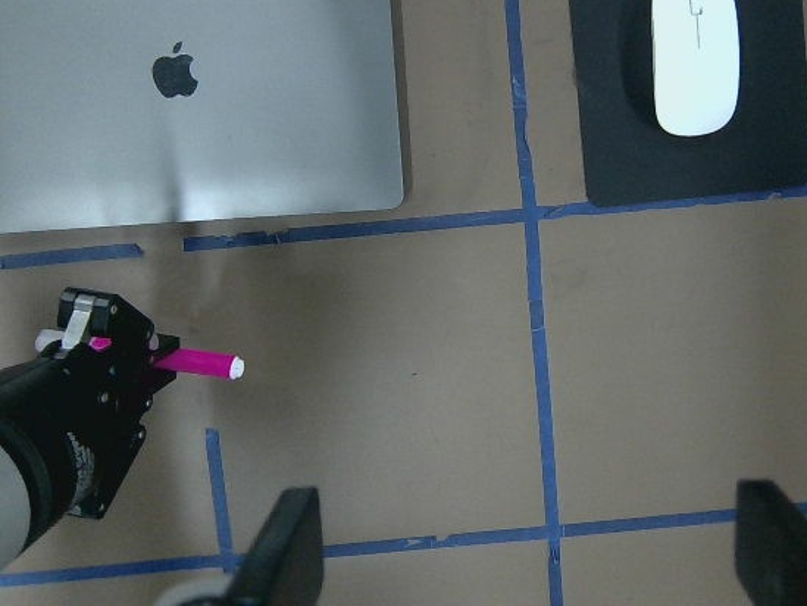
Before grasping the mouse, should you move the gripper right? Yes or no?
yes
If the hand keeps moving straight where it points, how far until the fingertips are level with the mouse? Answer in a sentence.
Counting only the direction the gripper points, the mouse is ahead of the jaw tips by 32.2 centimetres.
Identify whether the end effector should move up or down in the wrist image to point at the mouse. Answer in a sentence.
Seen from the hand camera, aiming at the mouse calls for a shift up.
